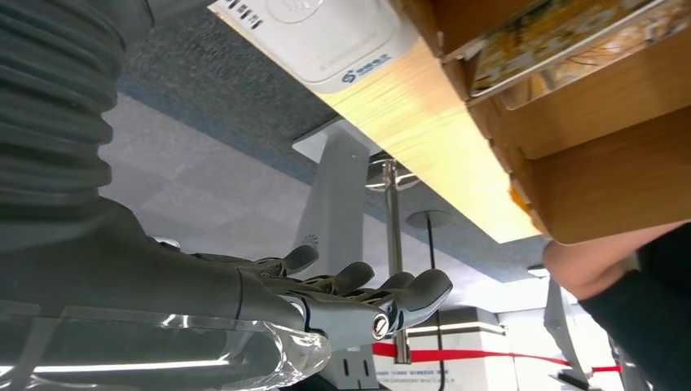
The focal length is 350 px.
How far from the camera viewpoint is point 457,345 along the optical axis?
4.867 meters

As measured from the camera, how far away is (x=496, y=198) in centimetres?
45.7

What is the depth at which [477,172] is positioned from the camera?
15.81 inches

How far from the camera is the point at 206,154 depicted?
5.848 ft

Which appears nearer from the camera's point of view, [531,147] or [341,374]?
[531,147]

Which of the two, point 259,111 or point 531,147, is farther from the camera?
point 259,111

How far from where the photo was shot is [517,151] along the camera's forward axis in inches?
8.81

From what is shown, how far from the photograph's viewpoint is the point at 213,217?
8.196 ft

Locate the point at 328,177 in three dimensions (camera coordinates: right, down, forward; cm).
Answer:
(-6.6, -9.2, 142.0)

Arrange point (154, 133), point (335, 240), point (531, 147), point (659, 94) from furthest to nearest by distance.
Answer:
point (154, 133)
point (335, 240)
point (531, 147)
point (659, 94)

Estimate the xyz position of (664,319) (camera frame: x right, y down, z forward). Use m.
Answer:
(0.498, 0.187, 0.543)

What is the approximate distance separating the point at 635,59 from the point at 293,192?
6.608 ft

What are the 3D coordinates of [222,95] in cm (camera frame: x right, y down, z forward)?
(-49.2, -41.6, 139.6)

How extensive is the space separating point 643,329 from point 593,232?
1.687 ft

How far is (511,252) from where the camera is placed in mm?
3087

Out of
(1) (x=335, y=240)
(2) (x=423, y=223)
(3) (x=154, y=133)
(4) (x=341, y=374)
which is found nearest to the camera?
(4) (x=341, y=374)

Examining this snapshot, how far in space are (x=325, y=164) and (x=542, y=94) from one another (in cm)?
128.5

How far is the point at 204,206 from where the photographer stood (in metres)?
2.352

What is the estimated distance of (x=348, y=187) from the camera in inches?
57.44

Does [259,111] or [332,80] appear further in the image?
[259,111]

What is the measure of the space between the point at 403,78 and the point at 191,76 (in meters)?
1.253

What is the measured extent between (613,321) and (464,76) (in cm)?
61.5

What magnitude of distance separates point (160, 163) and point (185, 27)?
3.166ft
